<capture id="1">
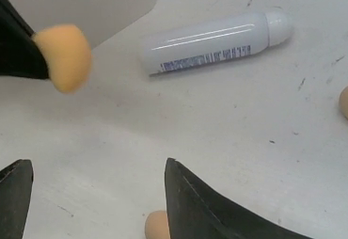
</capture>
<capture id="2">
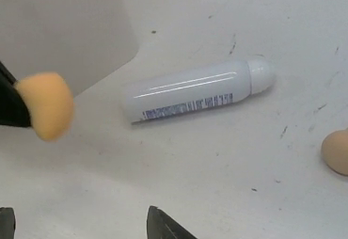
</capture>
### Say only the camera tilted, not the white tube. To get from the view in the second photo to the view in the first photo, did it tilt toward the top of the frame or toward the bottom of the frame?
Toward the bottom of the frame

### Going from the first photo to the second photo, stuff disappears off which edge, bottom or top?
Bottom

